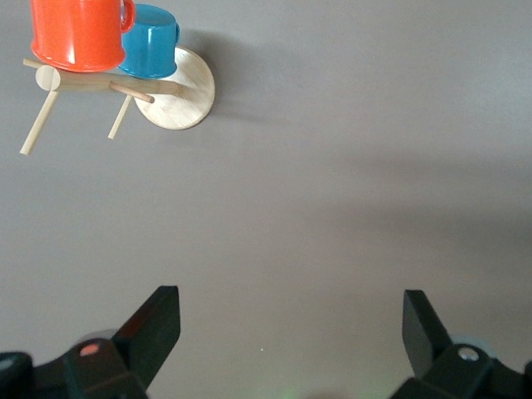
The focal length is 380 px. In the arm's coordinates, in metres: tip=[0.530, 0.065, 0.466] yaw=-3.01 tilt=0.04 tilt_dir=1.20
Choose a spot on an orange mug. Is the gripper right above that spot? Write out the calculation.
Orange mug: pixel (80, 16)
Going straight down, the gripper lands at: (315, 169)
Offset right in the image ≈ -0.187 m
Offset up in the image ≈ 0.171 m
Image right, in the arm's axes = (cos(yaw), sin(yaw)) = (cos(-3.01), sin(-3.01)) = (-0.991, -0.131)
Image up, in the arm's axes = (-sin(yaw), cos(yaw)) = (0.131, -0.991)
Move = offset right · image right + offset up · image up = -0.187 · (-0.991, -0.131) + 0.171 · (0.131, -0.991) = (0.208, -0.145) m
Target = tip + move = (0.530, 0.065) + (0.208, -0.145) = (0.738, -0.080) m
Distance to move = √(0.208² + (-0.145)²) = 0.254 m
Lined up (within 0.02 m)? 0.254 ≥ 0.02, so no
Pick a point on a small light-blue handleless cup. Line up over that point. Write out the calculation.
Small light-blue handleless cup: pixel (151, 39)
Going straight down, the gripper lands at: (315, 169)
Offset right in the image ≈ -0.189 m
Offset up in the image ≈ 0.180 m
Image right, in the arm's axes = (cos(yaw), sin(yaw)) = (cos(-3.01), sin(-3.01)) = (-0.991, -0.131)
Image up, in the arm's axes = (-sin(yaw), cos(yaw)) = (0.131, -0.991)
Move = offset right · image right + offset up · image up = -0.189 · (-0.991, -0.131) + 0.180 · (0.131, -0.991) = (0.211, -0.154) m
Target = tip + move = (0.530, 0.065) + (0.211, -0.154) = (0.741, -0.089) m
Distance to move = √(0.211² + (-0.154)²) = 0.261 m
Already lined up (within 0.02 m)? 0.261 ≥ 0.02, so no
